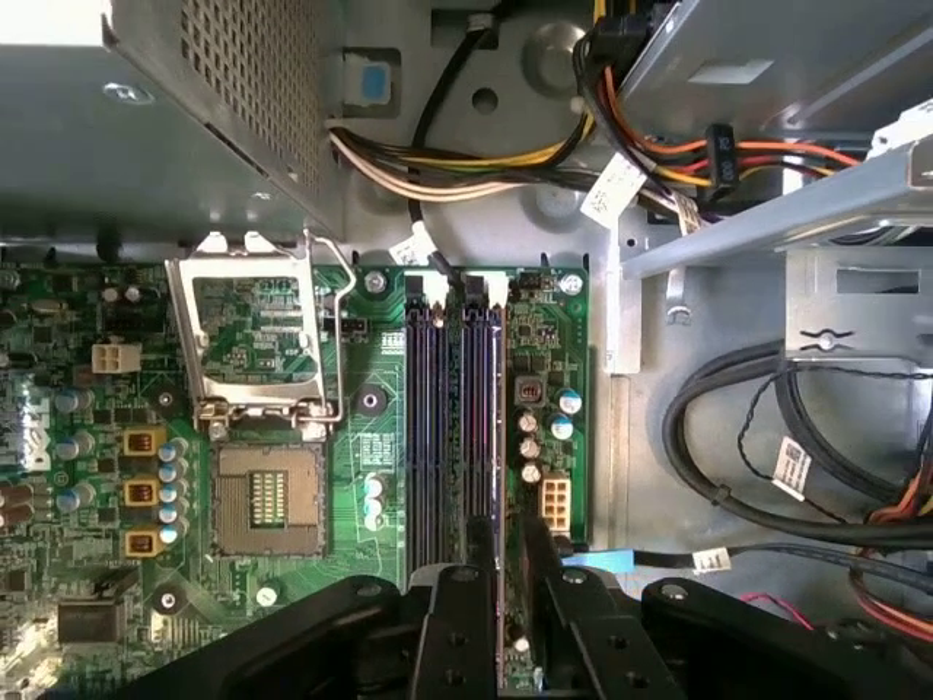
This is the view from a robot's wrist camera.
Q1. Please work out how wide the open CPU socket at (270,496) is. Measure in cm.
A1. 4.0cm or so.

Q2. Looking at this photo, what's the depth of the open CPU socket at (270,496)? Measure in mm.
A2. About 211mm.

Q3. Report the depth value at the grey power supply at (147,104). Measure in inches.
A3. 3.3in, roughly.

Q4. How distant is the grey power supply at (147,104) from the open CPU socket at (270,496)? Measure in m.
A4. I'd say 0.157m.

